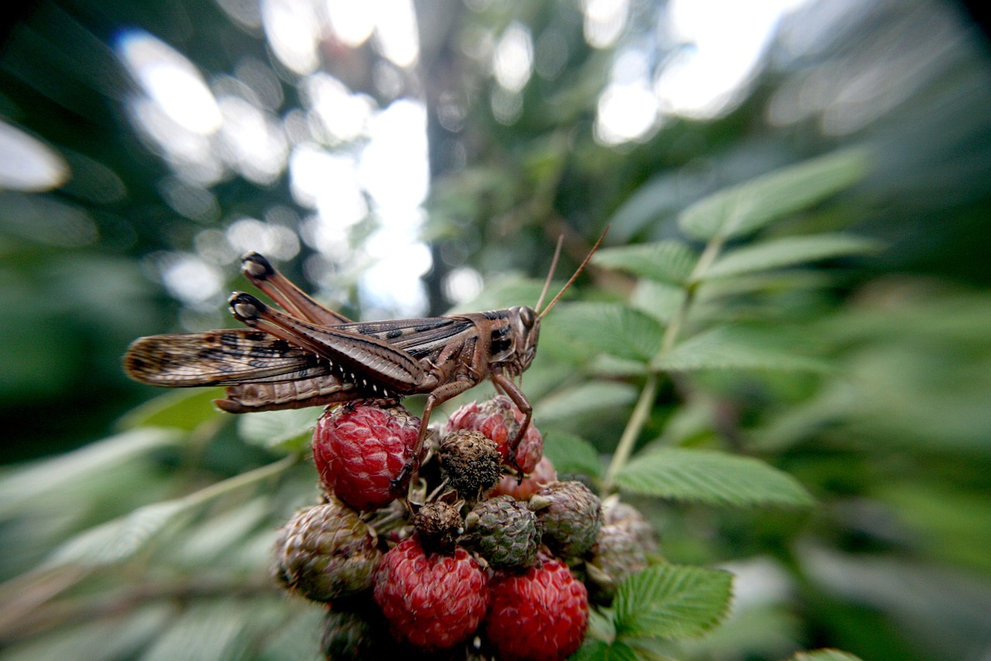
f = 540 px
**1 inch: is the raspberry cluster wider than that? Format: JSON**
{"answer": true}

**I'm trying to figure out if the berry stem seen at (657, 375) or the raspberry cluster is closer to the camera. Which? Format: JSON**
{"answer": "raspberry cluster"}

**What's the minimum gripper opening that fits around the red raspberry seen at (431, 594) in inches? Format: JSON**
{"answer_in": 0.5}

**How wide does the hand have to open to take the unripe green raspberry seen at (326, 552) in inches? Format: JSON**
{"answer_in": 0.5}

